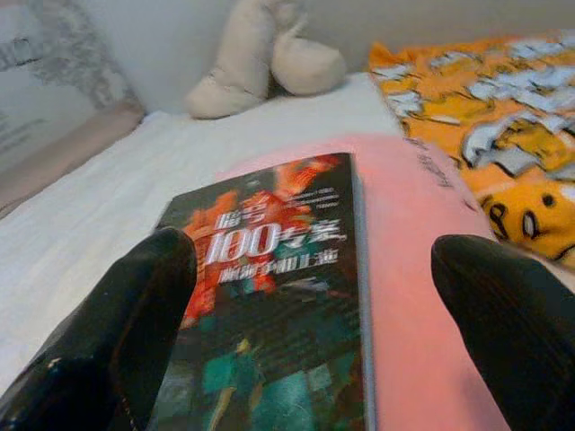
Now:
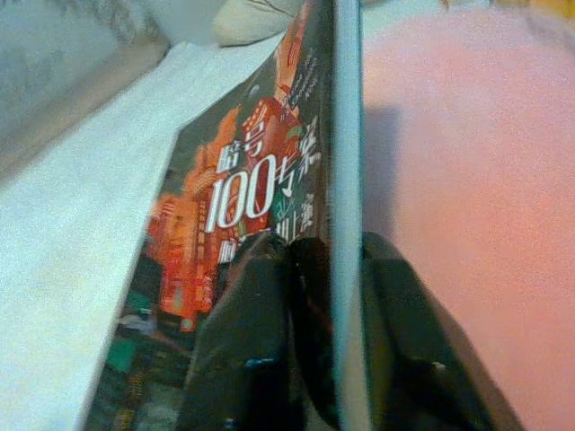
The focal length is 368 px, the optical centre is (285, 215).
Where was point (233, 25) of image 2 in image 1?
[204, 101]
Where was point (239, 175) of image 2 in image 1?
moved
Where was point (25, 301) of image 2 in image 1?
out of view
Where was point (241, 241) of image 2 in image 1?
moved
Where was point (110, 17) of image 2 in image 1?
[90, 88]
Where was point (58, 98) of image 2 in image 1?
[33, 159]
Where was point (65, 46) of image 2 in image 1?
[45, 112]
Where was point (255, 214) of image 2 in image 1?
moved
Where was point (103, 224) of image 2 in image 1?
[70, 280]
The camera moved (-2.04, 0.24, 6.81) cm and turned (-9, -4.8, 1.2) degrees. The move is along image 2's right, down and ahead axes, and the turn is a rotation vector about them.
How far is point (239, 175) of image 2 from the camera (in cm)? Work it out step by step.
In image 1: it moved, so can't triangulate
Depth by eye ≈ 15.6 cm
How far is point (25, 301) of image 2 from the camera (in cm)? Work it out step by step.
In image 1: out of view, so can't triangulate
Depth by eye ≈ 35.4 cm
